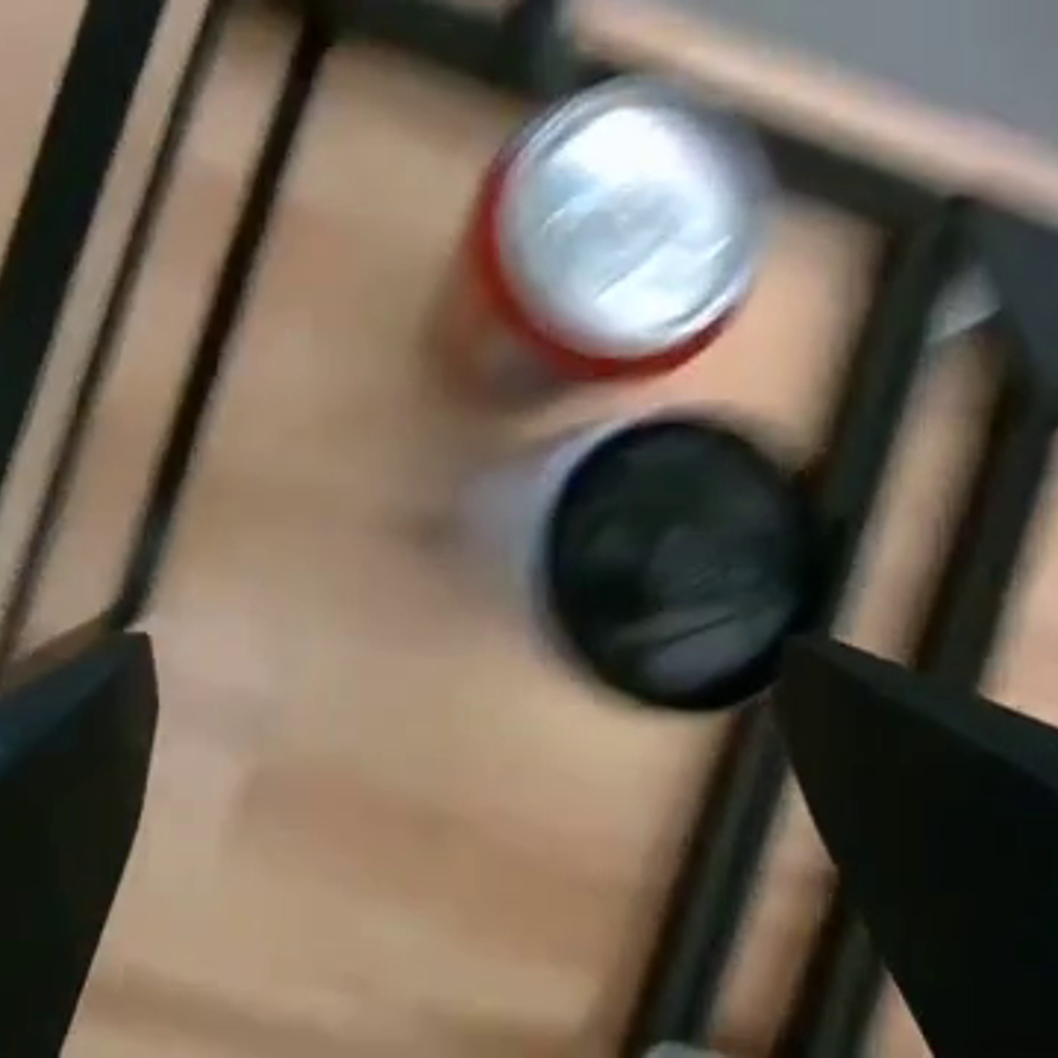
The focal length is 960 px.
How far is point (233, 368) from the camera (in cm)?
31.6
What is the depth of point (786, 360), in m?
0.33
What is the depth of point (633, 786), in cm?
32.8
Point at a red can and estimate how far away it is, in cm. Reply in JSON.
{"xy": [621, 218], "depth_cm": 20.2}
